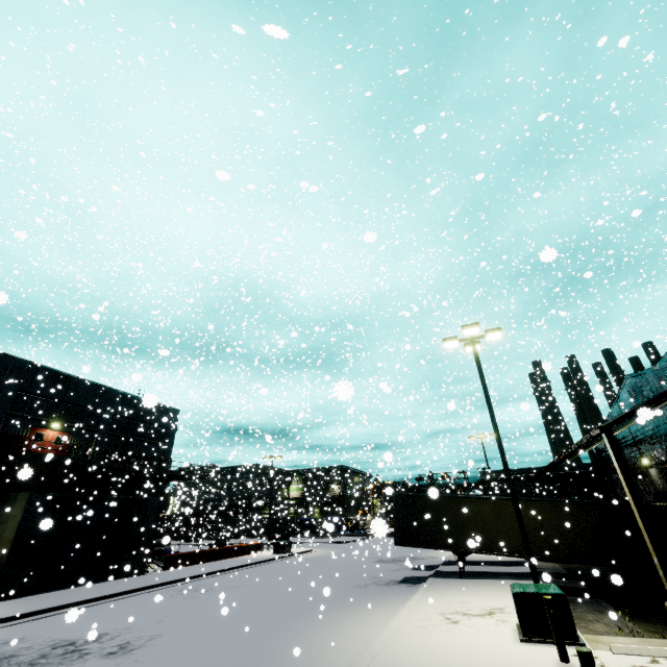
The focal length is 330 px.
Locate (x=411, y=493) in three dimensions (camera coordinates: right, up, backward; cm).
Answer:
(467, -962, -2005)

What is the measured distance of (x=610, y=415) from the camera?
1004 inches

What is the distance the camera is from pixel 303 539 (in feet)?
194

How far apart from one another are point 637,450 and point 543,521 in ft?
36.8

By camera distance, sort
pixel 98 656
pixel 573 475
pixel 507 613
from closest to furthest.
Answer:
1. pixel 98 656
2. pixel 507 613
3. pixel 573 475

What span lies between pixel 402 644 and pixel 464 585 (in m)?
9.00

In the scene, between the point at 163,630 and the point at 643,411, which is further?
the point at 163,630

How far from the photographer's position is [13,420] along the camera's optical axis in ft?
75.8

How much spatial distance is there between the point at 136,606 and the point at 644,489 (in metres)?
31.4

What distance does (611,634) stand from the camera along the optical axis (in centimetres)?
1088

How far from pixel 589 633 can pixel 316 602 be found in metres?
10.3

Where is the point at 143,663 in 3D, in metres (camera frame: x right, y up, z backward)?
(-5.25, -9.11, -9.21)

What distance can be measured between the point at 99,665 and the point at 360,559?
970 inches

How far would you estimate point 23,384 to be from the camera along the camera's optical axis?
2619 centimetres

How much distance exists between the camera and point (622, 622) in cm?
1206

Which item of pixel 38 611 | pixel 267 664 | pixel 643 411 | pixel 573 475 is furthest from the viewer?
pixel 573 475

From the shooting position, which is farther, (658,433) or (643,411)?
(658,433)

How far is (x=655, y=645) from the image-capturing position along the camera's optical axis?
893 cm

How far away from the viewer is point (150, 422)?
1416 inches

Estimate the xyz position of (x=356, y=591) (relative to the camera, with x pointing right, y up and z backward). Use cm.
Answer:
(119, -1308, -1691)

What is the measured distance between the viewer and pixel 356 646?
9.75 m

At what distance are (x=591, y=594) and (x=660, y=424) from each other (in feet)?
33.3
